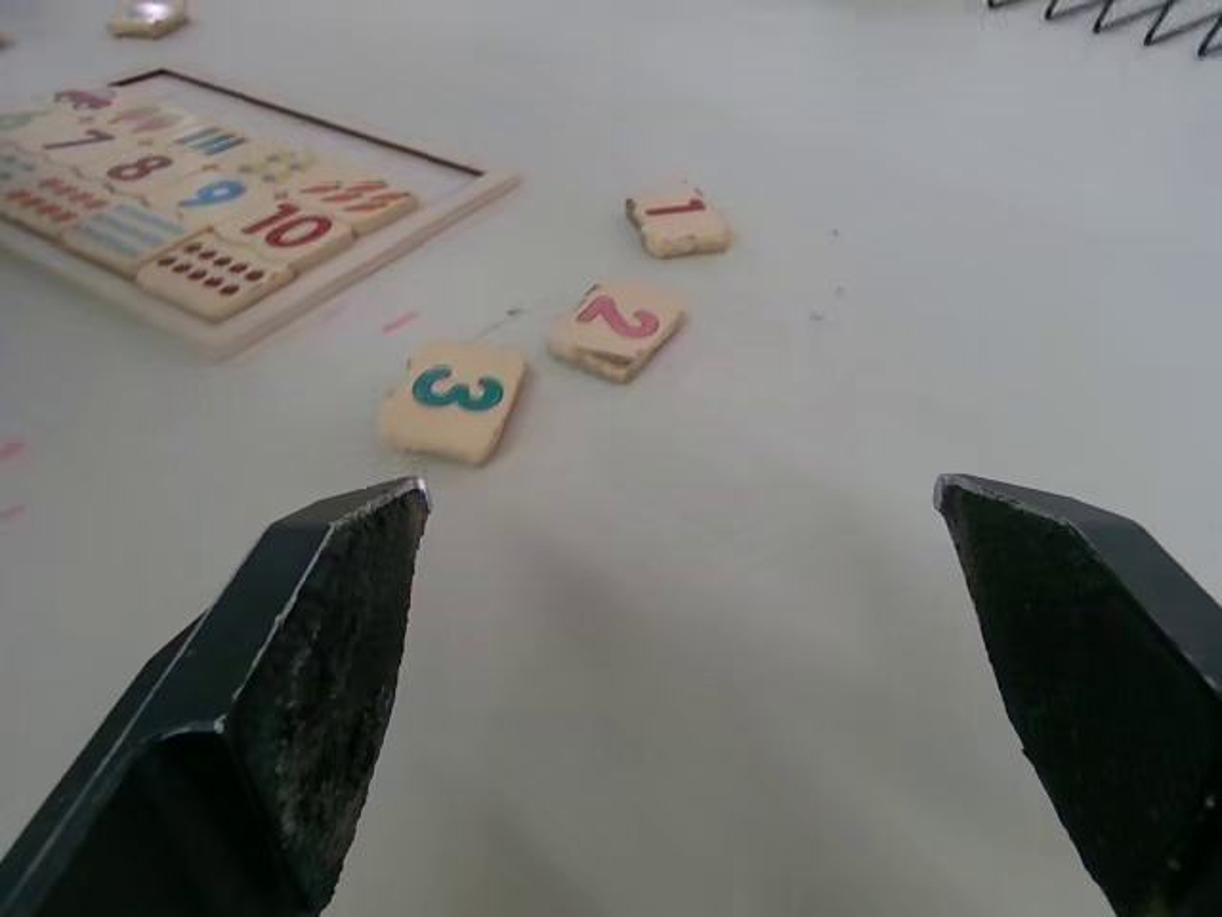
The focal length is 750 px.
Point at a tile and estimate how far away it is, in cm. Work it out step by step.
Pixel: (451, 405)
Edge pixels: (399, 388), (510, 411)
Span in pixels = sqrt((510 - 399)**2 + (411 - 388)**2) = 113 px
Physical span ~ 2.7 cm
Distance = focal length * physical span / span in pixels = 750 * 2.7 / 113 = 17.9 cm
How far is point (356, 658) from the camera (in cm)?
7.6
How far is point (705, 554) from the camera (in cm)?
14.6
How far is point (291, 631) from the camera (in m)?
0.063
